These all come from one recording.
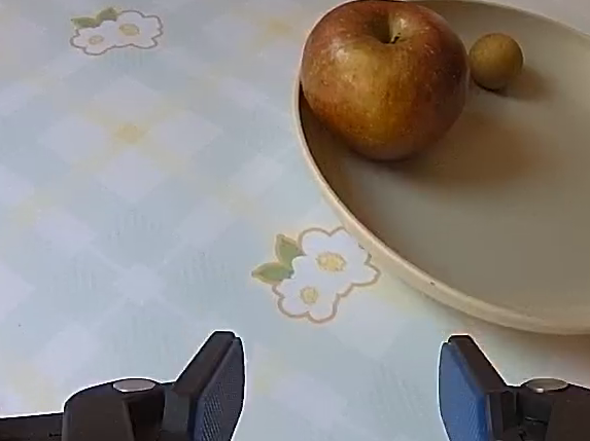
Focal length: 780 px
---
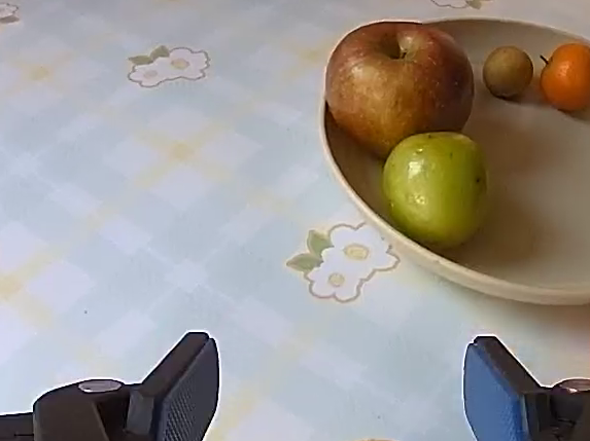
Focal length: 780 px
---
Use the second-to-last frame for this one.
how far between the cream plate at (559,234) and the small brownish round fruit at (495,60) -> around 9.4 cm
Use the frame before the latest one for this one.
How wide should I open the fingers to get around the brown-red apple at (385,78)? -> around 6.5 cm
